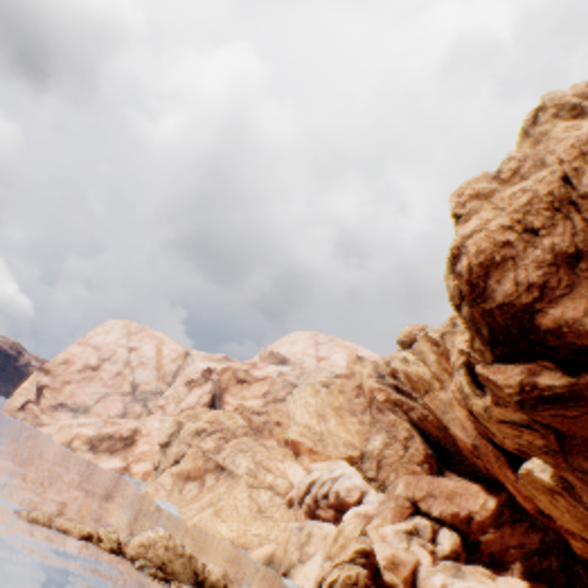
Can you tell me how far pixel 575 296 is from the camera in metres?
39.0

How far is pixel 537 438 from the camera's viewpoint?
4513 centimetres

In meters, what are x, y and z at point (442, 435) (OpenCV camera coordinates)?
(15.43, 16.05, 83.74)

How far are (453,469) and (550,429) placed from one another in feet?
143

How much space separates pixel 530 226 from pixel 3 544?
106 ft

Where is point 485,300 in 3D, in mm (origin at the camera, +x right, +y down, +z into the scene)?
(9774, 595, 42001)

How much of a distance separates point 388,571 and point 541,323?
35.7m

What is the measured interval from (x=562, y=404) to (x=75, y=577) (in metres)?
26.3

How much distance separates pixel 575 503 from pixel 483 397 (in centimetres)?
1364

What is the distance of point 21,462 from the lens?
227ft

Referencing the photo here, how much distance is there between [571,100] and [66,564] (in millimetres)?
44110

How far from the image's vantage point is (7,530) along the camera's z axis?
3846 cm

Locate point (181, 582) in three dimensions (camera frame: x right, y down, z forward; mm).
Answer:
(-7680, 19471, 46698)

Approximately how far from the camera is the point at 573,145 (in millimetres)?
40882

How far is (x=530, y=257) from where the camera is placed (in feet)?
133

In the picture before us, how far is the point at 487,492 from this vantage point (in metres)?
76.2

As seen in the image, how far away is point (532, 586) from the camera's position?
229 feet

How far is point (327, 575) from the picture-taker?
6273 centimetres
